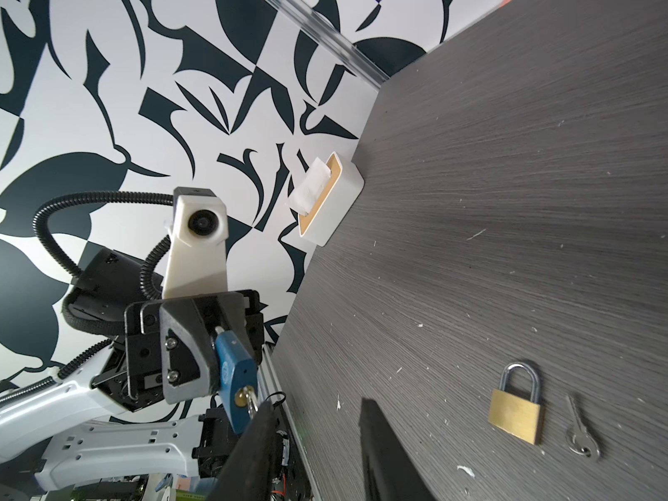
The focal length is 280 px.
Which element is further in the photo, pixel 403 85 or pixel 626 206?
pixel 403 85

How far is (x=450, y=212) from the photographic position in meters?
0.371

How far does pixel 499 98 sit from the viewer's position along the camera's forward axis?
0.373 meters

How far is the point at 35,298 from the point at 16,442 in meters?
0.357

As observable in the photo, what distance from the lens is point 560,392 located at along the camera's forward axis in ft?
0.705

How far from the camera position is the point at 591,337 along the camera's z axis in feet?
0.696

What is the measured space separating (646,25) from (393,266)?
12.58 inches

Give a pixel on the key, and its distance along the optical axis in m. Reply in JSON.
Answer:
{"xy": [249, 397], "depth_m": 0.137}

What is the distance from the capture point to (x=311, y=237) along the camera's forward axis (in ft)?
2.110

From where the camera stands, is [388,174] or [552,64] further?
[388,174]

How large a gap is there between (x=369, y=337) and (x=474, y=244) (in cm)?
18.8

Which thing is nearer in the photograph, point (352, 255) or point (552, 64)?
point (552, 64)

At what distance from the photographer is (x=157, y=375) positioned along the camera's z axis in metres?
0.200

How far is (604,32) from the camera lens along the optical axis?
290 millimetres

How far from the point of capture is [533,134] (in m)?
0.312

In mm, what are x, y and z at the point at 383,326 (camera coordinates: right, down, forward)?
(68, 100, 396)

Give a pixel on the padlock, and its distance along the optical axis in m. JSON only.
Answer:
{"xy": [234, 368], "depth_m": 0.133}

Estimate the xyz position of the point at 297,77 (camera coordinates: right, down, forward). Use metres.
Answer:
(-0.094, -0.402, 0.700)

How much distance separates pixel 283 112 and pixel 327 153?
14.9cm
